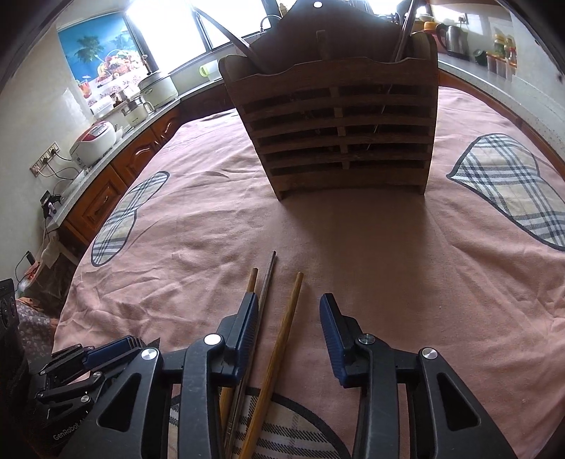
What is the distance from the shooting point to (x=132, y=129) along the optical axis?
103.9 centimetres

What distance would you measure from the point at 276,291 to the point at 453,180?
0.19m

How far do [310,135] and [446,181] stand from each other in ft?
0.45

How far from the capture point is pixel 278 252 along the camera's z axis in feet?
0.54

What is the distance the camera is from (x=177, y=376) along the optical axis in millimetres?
64

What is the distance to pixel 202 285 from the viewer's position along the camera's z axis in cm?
16.5

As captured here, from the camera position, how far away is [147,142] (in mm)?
959

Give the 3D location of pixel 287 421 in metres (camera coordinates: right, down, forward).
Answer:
(0.000, 0.099, 0.090)

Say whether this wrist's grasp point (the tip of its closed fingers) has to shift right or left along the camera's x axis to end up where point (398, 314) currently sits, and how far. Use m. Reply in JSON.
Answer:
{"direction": "right", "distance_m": 0.064}

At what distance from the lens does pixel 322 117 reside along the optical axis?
0.435 feet

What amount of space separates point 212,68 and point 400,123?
1.76m

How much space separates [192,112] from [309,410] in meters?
1.64

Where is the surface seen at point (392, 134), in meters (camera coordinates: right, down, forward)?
(0.076, -0.078, 0.131)

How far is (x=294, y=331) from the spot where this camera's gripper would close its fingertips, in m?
0.02

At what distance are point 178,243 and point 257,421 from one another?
178mm

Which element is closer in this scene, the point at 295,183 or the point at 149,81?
the point at 295,183

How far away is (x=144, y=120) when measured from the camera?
107.9cm

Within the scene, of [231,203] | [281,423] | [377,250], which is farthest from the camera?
[231,203]

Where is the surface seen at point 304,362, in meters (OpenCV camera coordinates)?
(0.010, 0.068, 0.110)

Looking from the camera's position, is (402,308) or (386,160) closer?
(402,308)

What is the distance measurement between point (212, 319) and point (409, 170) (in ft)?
0.63

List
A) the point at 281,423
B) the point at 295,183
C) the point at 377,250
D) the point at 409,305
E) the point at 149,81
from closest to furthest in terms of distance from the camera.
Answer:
the point at 281,423, the point at 409,305, the point at 377,250, the point at 295,183, the point at 149,81

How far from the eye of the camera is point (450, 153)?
0.18 m

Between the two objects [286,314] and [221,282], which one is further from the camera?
[221,282]

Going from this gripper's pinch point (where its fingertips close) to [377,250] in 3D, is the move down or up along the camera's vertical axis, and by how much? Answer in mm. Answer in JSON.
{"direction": "up", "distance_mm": 31}

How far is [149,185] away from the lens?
32.9 cm

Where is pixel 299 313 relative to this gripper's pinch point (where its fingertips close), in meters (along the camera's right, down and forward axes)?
(0.006, 0.007, 0.001)
